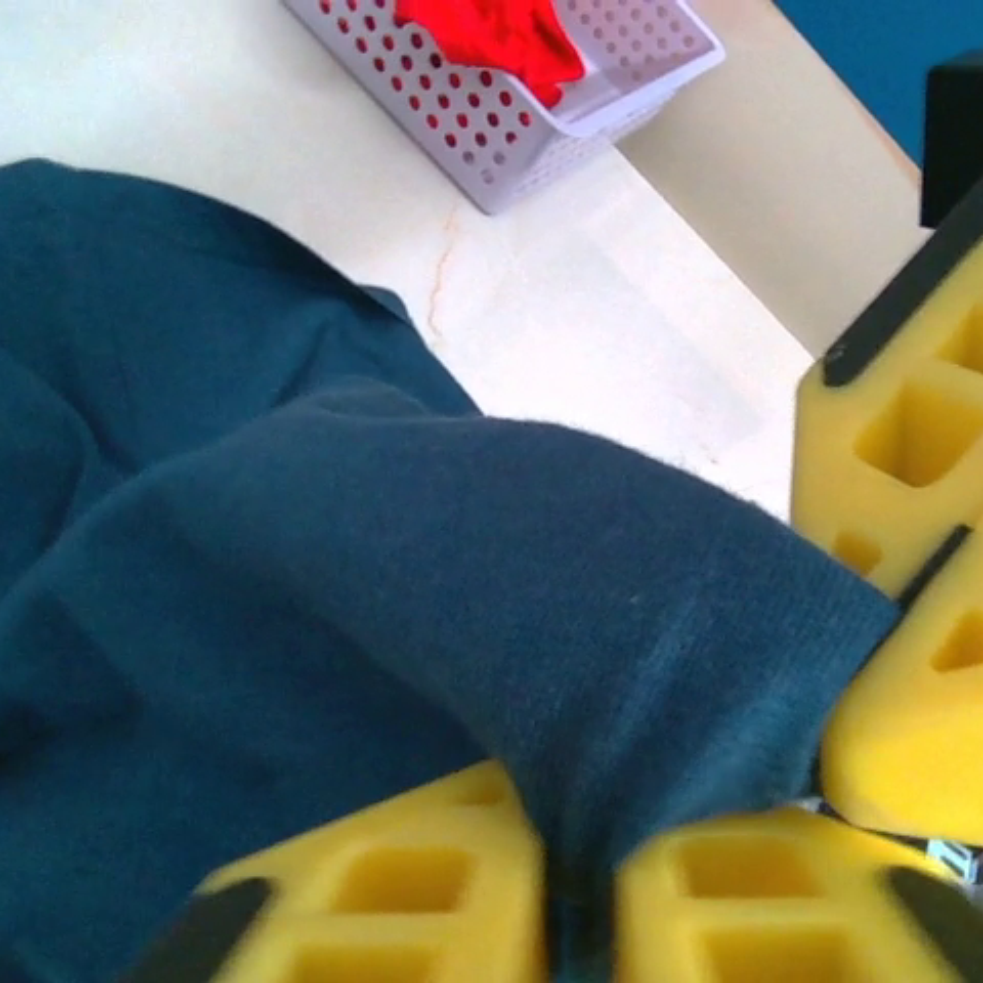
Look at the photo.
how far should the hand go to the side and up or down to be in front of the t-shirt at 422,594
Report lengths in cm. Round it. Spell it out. left by two centimetres and up by three centimetres
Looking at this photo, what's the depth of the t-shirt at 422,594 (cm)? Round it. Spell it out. eight centimetres
